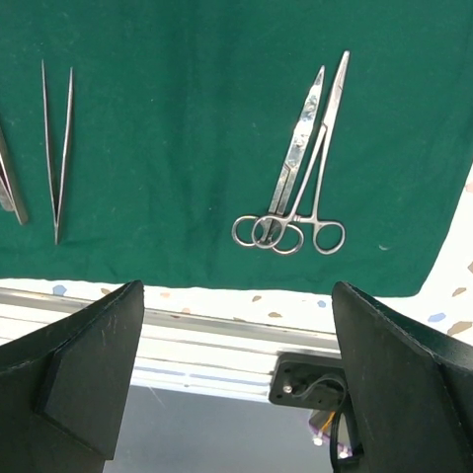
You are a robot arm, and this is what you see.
<question>Distance of the green cloth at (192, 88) from the gripper fingertips?</question>
<answer>About 15 cm</answer>
